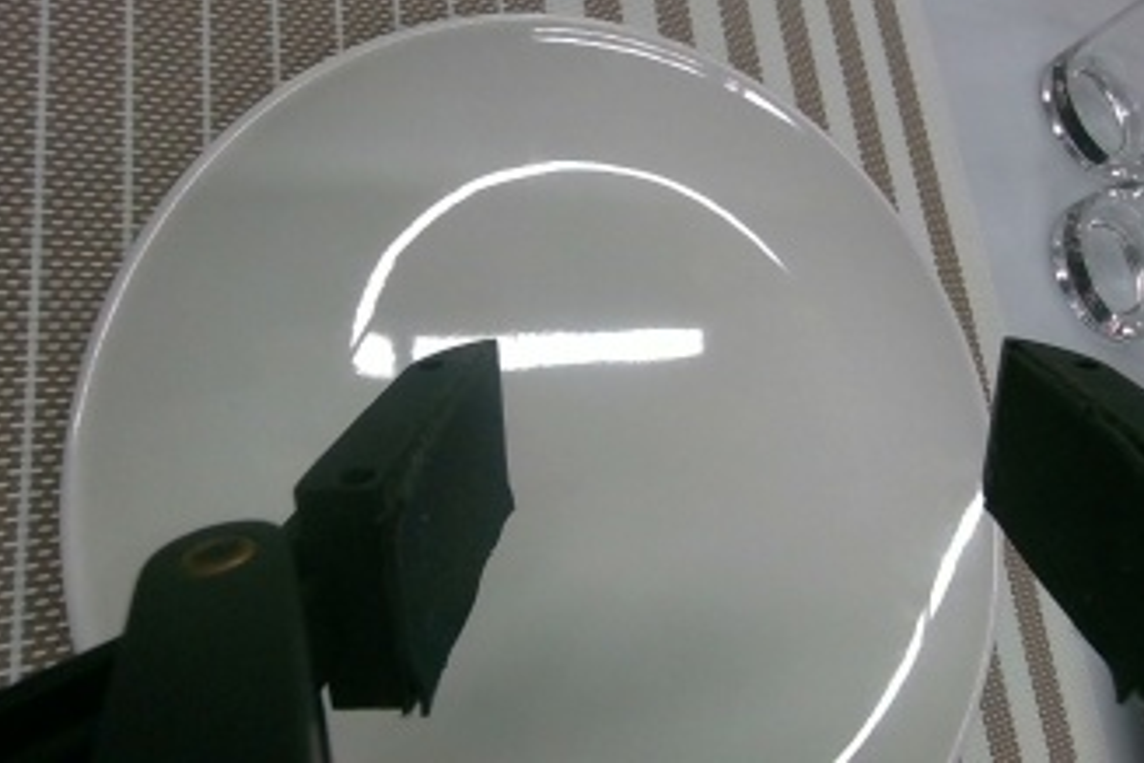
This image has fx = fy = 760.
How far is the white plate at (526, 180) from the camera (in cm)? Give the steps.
True size: about 20.2 cm
Edge pixels: (82, 388), (974, 388)
Apparent size = 974 - 82 = 892 px
Depth = focal length * true size / apparent size = 760 * 20.2 / 892 = 17.2 cm
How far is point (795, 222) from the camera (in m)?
0.212
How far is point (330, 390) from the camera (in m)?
0.147
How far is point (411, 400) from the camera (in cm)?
8.3
